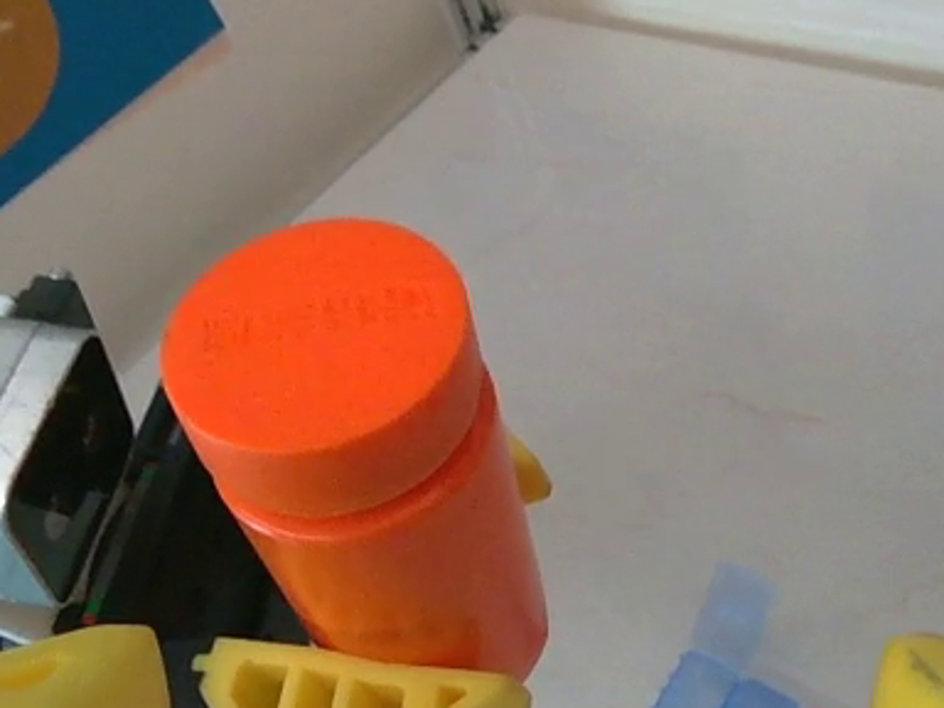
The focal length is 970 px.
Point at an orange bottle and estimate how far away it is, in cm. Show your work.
Pixel: (320, 357)
Edges: (227, 503), (503, 424)
Size in pixels = √((503 - 227)² + (503 - 424)²) = 287 px
True size ≈ 4.8 cm
Depth = focal length · true size / size in pixels = 970 · 4.8 / 287 = 16.2 cm
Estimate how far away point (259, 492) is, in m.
0.151
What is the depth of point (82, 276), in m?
0.771
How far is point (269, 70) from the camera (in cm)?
82.9
